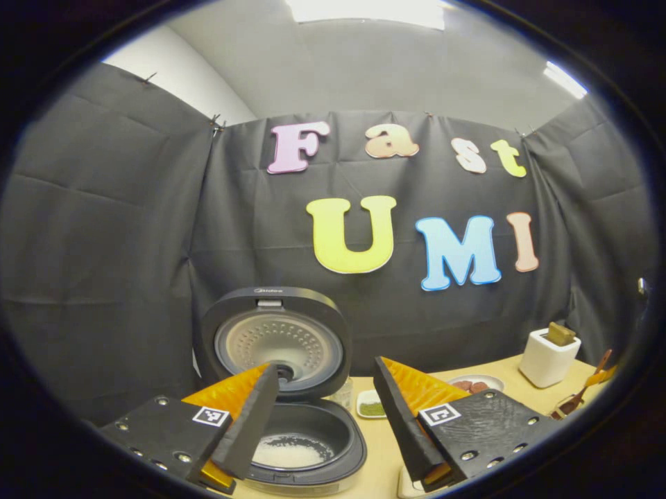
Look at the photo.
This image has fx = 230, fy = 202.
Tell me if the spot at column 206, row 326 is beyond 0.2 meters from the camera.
Yes.

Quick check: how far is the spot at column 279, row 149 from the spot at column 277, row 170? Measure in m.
About 0.147 meters.

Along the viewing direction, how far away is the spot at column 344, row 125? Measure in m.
About 0.992 meters.

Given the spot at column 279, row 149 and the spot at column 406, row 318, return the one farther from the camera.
The spot at column 279, row 149.

